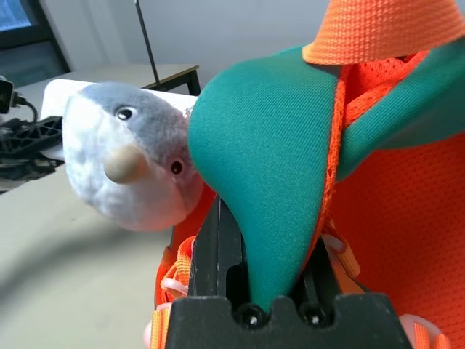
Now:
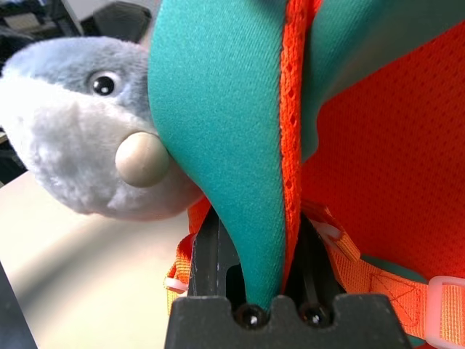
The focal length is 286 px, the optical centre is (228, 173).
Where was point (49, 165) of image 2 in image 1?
moved
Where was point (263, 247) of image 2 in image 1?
moved
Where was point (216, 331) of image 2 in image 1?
on the gripper
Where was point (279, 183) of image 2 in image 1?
moved
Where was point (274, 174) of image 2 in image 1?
moved
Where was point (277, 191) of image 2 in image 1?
moved
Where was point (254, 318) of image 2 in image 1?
on the gripper
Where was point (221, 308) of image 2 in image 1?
on the gripper
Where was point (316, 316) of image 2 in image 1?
on the gripper
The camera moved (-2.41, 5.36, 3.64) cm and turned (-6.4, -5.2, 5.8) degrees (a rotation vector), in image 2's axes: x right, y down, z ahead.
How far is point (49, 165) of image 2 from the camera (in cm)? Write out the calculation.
In image 1: it moved, so can't triangulate
Depth by eye ≈ 8.8 cm
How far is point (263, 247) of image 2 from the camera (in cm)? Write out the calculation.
In image 1: it moved, so can't triangulate
Depth by eye ≈ 7.5 cm
